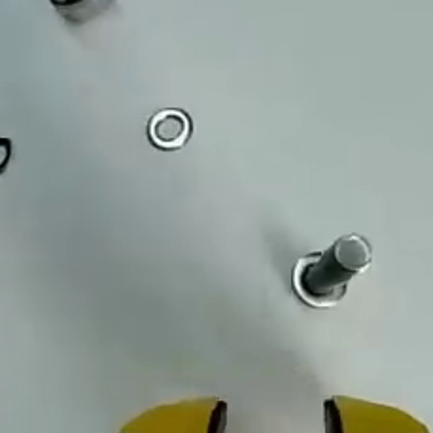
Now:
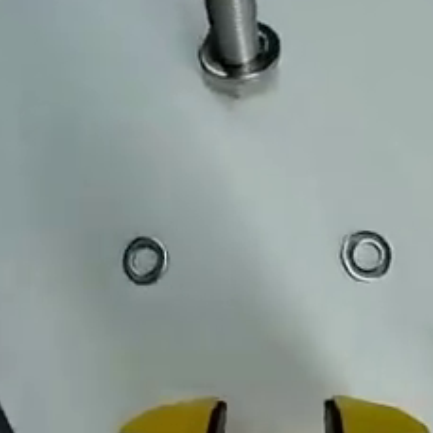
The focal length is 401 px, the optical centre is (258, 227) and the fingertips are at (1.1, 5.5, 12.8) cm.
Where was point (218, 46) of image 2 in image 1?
out of view
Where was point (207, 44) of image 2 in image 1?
out of view
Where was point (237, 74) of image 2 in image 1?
[76, 0]
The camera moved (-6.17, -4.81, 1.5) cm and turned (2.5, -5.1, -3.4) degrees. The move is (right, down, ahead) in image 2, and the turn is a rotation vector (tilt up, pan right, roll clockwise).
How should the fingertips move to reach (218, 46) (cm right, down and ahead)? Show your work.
In image 1: out of view, so can't triangulate
Depth by eye: about 15.4 cm
Right of the camera: about -1.7 cm
Down from the camera: about -7.5 cm
Offset = (right, down, depth) - fingertips = (-1.7, -7.5, 15.4) - (1.1, 5.5, 12.8) = (-2.8, -13.0, 2.6) cm
Between the fingers? no
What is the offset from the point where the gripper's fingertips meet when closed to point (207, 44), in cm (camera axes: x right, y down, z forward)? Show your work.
In image 1: out of view, so can't triangulate
Depth by eye: about 16.4 cm
Right of the camera: about -2.3 cm
Down from the camera: about -8.1 cm
Offset = (right, down, depth) - fingertips = (-2.3, -8.1, 16.4) - (1.1, 5.5, 12.8) = (-3.4, -13.6, 3.6) cm
Between the fingers? no
